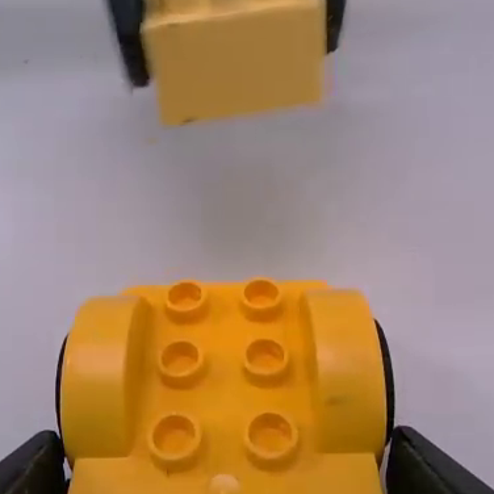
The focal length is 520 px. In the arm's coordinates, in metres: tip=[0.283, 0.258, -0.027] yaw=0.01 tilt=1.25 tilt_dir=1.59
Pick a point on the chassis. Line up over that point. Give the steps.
Chassis: at (222, 394)
Spot straight below the gripper: (227, 459)
Error right in the picture ≈ 0.000 m
Error up in the picture ≈ 0.007 m
Picture right, in the arm's axes = (cos(yaw), sin(yaw)) = (cos(0.01), sin(0.01)) = (1.000, 0.010)
Picture up, in the arm's axes = (-sin(yaw), cos(yaw)) = (-0.010, 1.000)
Move = error right * picture right + error up * picture up = 0.000 * (1.000, 0.010) + 0.007 * (-0.010, 1.000) = (0.000, 0.007) m
Goal = tip + move = (0.283, 0.258) + (0.000, 0.007) = (0.283, 0.265) m
Length of the move = sqrt(0.000^2 + 0.007^2) = 0.007 m
Lined up before moving (within 0.02 m)? 0.007 < 0.02, so yes
